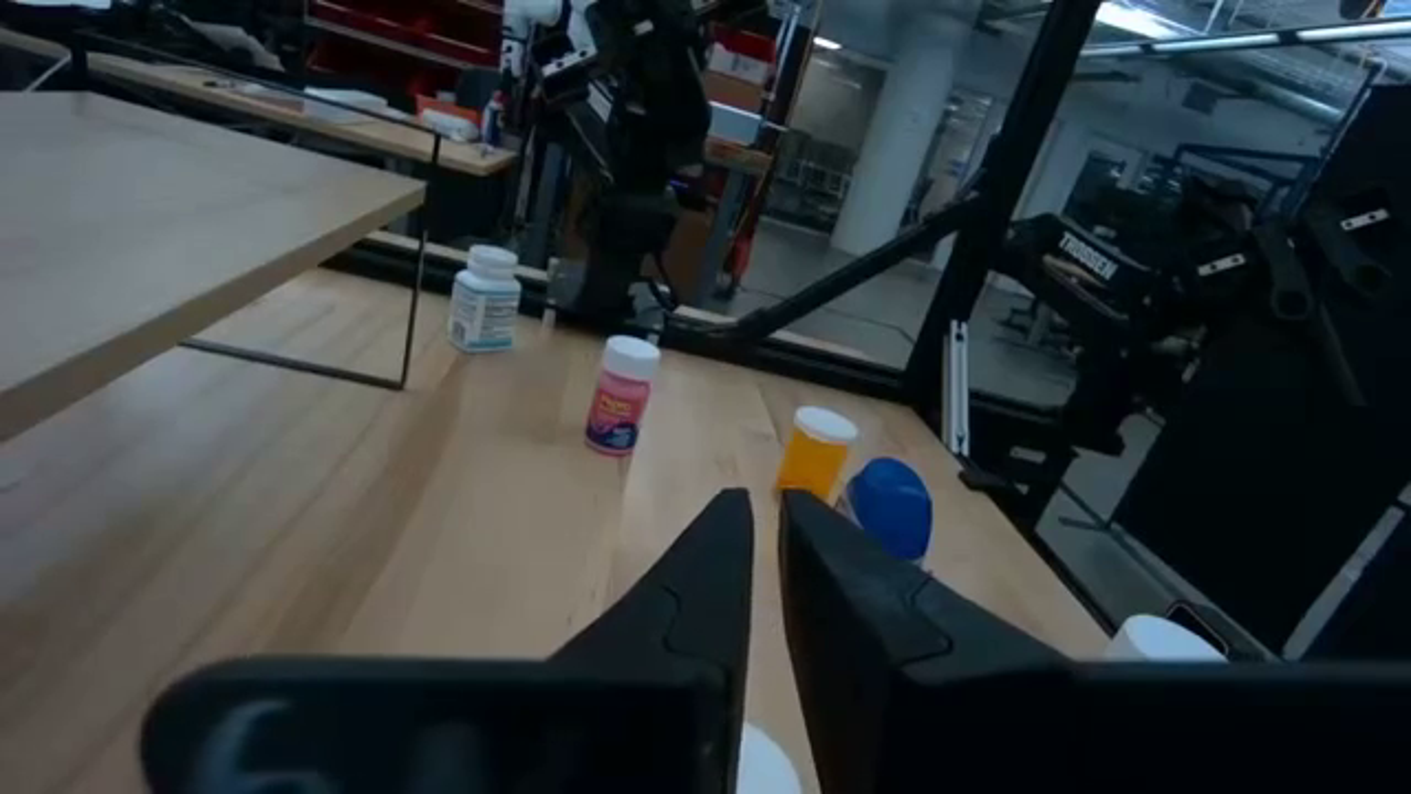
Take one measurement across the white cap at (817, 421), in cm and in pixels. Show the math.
True size ≈ 4.5 cm
Edges: (796, 411), (854, 439)
Size in the image = √((854 - 796)² + (439 - 411)²) = 64 px
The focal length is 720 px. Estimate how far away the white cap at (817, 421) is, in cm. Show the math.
Depth = focal length · true size / size in the image = 720 · 4.5 / 64 = 50.6 cm
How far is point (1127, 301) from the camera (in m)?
0.707
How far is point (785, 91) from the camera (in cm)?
300.8
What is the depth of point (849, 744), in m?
0.075
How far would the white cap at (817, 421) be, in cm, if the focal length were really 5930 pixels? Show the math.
Depth = focal length · true size / size in the image = 5930 · 4.5 / 64 = 417.0 cm
